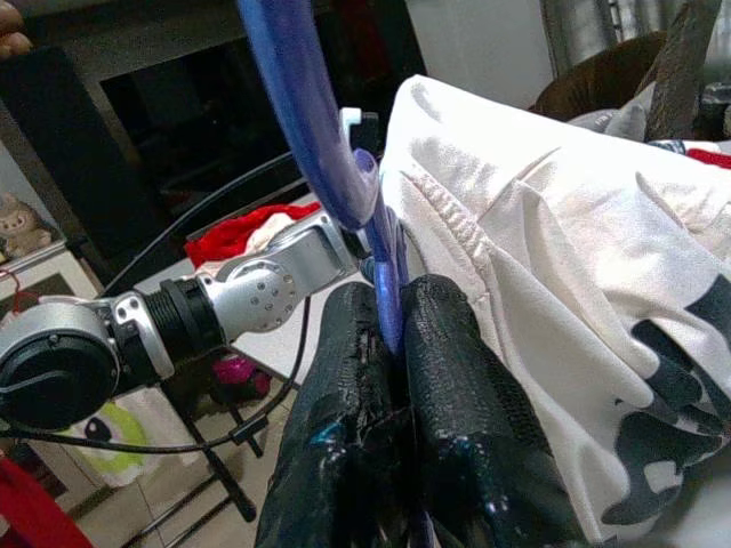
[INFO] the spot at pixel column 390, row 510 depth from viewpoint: 2.4 in
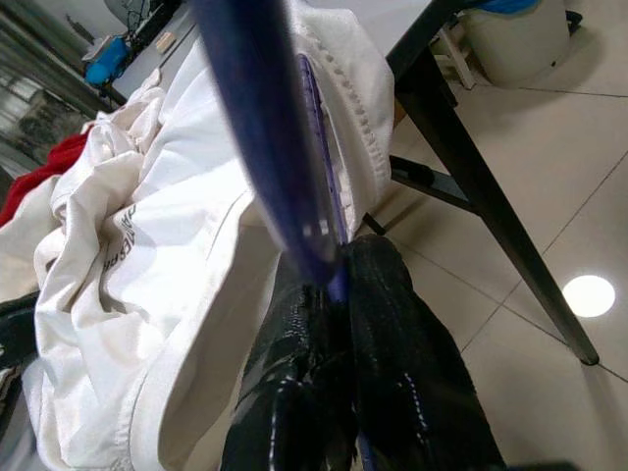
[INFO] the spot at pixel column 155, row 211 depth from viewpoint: 9.8 in
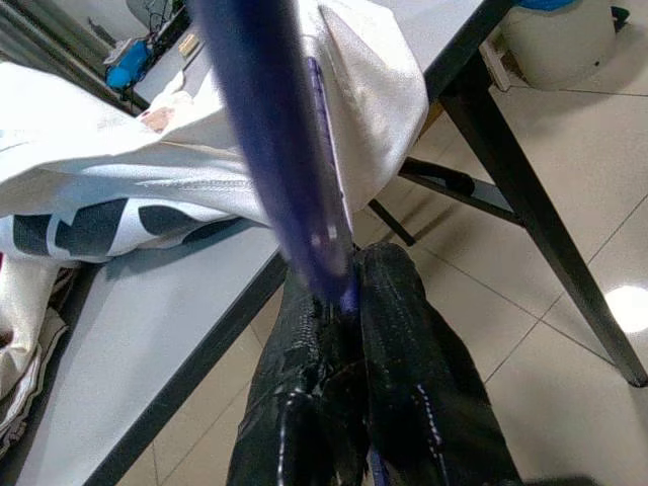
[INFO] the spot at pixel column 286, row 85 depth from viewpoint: 2.6 in
